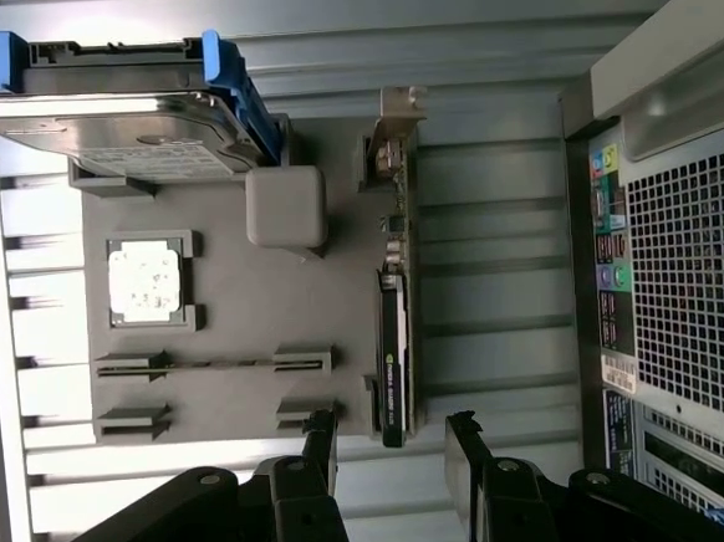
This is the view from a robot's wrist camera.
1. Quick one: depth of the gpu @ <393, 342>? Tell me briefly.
Its depth is about 0.245 m.
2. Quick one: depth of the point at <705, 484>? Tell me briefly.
Its depth is about 0.246 m.
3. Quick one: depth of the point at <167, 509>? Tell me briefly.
Its depth is about 0.086 m.
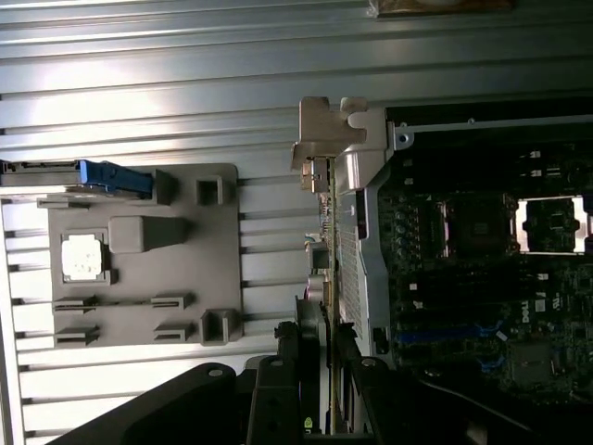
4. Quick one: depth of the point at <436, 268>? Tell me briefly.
Its depth is about 0.413 m.
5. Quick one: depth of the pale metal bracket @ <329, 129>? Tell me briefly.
Its depth is about 0.137 m.
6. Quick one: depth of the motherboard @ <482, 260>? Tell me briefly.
Its depth is about 0.413 m.
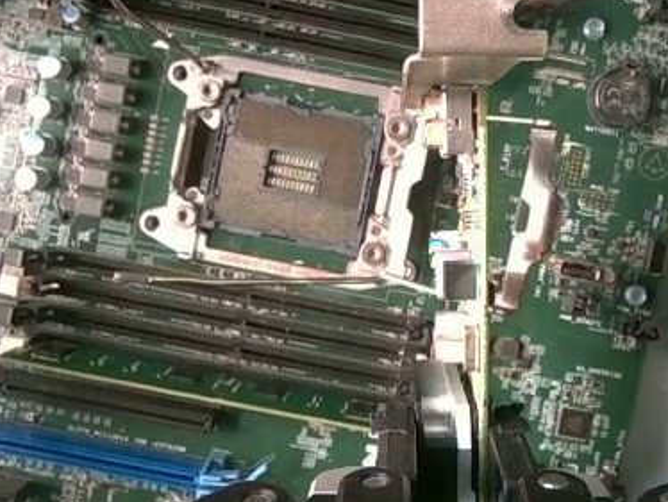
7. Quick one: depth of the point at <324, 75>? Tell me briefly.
Its depth is about 0.257 m.
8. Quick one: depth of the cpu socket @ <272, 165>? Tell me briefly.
Its depth is about 0.260 m.
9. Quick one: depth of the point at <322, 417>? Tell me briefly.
Its depth is about 0.259 m.
